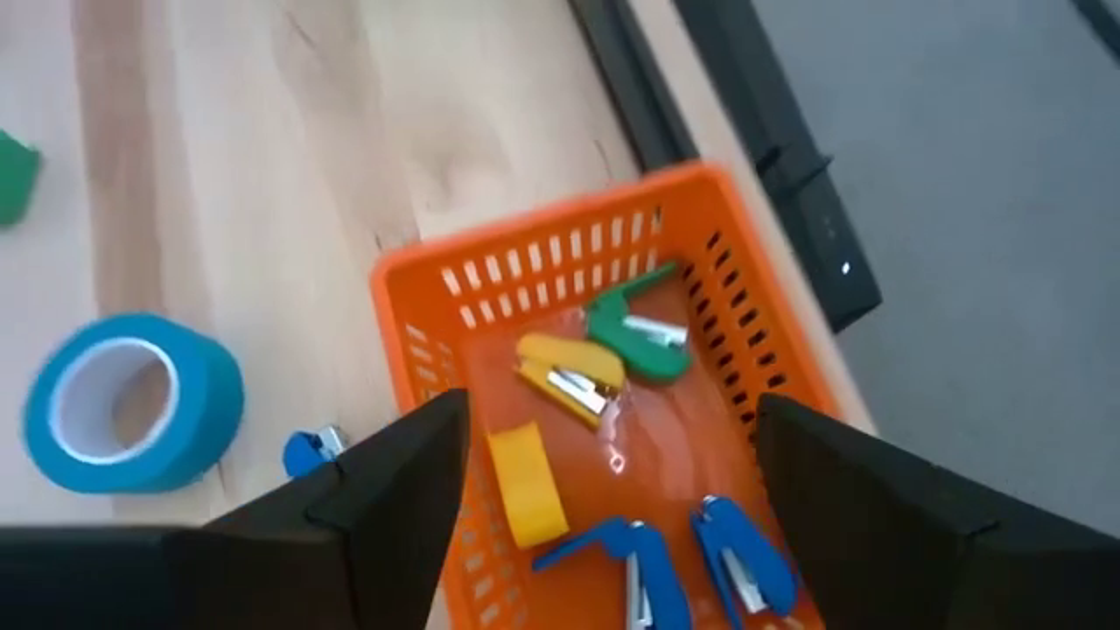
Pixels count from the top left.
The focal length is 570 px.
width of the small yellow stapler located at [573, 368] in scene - 0.024 meters
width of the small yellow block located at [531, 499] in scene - 0.016 meters
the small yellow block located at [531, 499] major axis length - 0.036 meters
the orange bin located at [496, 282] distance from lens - 0.193 meters
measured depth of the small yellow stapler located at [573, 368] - 0.197 meters
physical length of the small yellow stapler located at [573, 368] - 0.036 meters
